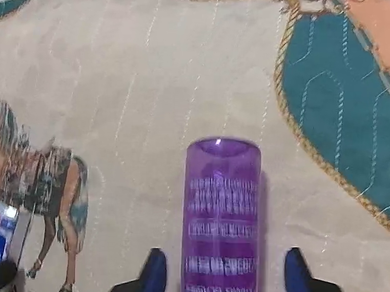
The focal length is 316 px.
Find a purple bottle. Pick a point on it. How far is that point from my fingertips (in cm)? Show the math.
Where the fingertips would meet: pixel (227, 268), depth ≈ 12.9 cm
Purple bottle: pixel (221, 251), depth ≈ 11.3 cm
Forward = object depth - fingertip depth = 11.3 - 12.9 = -1.6 cm
Right of the fingertips ≈ -0.2 cm
Down from the fingertips ≈ -1.1 cm
Distance = √(forward² + right² + down²) = √((-1.6)² + (-0.2)² + (-1.1)²) = 2.0 cm
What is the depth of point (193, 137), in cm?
15.5
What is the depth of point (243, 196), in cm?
11.9
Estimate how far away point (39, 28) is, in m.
0.182
